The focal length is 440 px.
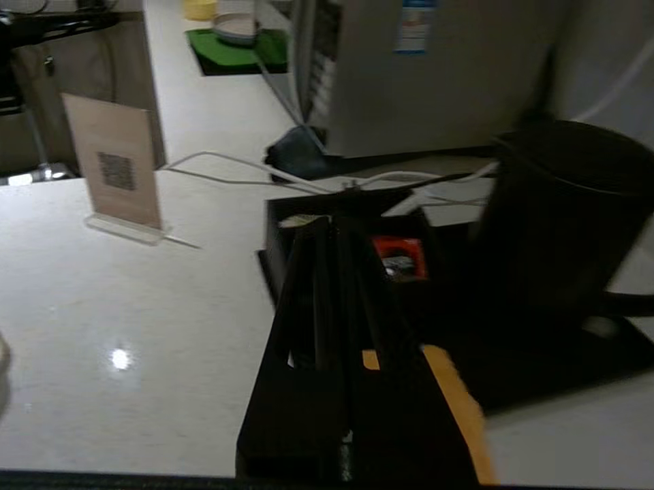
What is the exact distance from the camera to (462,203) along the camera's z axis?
59.9 cm

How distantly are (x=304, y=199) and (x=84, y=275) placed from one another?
0.25 metres

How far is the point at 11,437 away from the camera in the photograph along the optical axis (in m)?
0.31

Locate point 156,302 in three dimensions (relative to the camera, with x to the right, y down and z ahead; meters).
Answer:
(-0.174, 0.059, 0.422)

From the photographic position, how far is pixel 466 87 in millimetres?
621

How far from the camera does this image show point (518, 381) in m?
0.39

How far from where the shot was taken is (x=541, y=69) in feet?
2.12

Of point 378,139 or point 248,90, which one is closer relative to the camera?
point 378,139

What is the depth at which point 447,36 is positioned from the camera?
563 mm

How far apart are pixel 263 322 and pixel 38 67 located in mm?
1318

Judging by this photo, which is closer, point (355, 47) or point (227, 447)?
point (227, 447)

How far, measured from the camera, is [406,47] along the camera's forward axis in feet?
1.81

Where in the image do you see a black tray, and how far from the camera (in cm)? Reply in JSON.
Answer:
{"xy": [539, 367], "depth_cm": 40.0}

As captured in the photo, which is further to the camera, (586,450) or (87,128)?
(87,128)

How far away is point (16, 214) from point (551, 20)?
74.2cm

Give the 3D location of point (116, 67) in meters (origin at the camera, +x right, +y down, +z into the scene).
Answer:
(-0.736, -0.615, 1.440)

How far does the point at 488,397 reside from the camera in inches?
14.72

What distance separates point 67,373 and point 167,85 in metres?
0.65
